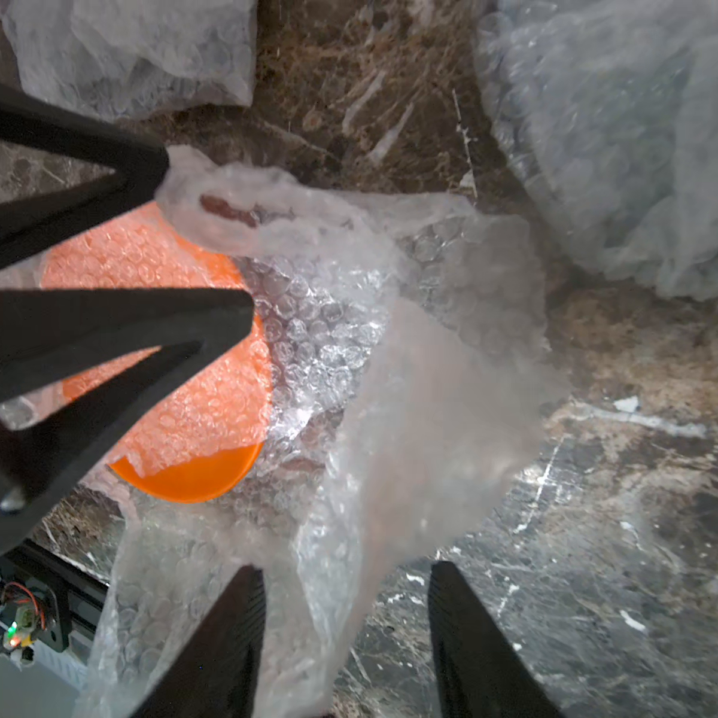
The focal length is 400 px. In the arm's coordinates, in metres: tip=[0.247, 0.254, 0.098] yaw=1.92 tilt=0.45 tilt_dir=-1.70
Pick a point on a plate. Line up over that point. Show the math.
Plate: pixel (202, 478)
Spot straight below the gripper: (428, 430)
Error right in the image ≈ -0.114 m
Error up in the image ≈ -0.041 m
Image right, in the arm's axes = (cos(yaw), sin(yaw)) = (cos(1.92), sin(1.92)) = (-0.342, 0.940)
Image up, in the arm's axes = (-sin(yaw), cos(yaw)) = (-0.940, -0.342)
Move = error right × image right + error up × image up = -0.114 × (-0.342, 0.940) + (-0.041) × (-0.940, -0.342) = (0.078, -0.093) m
New position = tip + move = (0.247, 0.254) + (0.078, -0.093) = (0.325, 0.161) m
Length of the move = √(0.078² + (-0.093)²) = 0.121 m
Lined up already (within 0.02 m)? 0.121 ≥ 0.02, so no
